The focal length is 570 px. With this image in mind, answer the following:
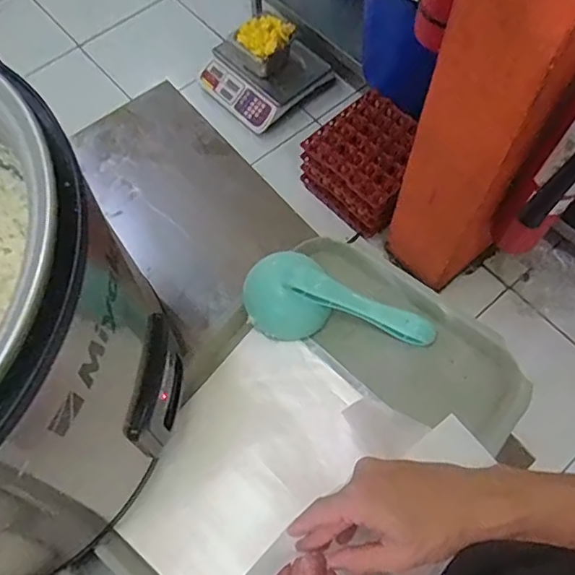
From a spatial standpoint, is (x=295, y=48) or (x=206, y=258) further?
(x=295, y=48)

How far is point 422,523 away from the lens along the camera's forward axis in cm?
38.1

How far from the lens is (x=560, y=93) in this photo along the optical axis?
2.960ft

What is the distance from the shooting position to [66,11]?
2.162m

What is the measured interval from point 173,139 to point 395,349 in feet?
1.305

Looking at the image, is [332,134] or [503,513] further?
[332,134]

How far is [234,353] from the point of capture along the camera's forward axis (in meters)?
0.610

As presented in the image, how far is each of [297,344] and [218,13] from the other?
5.896ft

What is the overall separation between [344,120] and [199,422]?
1191mm

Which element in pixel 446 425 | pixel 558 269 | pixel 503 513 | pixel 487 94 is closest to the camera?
pixel 503 513

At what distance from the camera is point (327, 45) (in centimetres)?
183.1

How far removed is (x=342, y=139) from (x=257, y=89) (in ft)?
1.319

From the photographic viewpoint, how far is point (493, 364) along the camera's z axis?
593mm

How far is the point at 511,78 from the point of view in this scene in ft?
3.035

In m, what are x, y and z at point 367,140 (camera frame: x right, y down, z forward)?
(0.221, -0.406, 1.567)

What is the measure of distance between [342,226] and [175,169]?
3.296 feet

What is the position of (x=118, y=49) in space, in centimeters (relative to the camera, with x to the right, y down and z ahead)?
(-63.8, -90.0, 214.2)

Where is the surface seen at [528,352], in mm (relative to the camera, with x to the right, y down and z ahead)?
(654, 175, 1538)

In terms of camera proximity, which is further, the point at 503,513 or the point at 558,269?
the point at 558,269

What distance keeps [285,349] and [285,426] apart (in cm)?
8.5

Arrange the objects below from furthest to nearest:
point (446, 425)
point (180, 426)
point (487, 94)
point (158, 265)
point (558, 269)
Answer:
point (558, 269), point (487, 94), point (158, 265), point (180, 426), point (446, 425)

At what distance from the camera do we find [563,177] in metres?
1.065

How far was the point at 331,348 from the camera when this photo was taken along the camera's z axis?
0.609 m
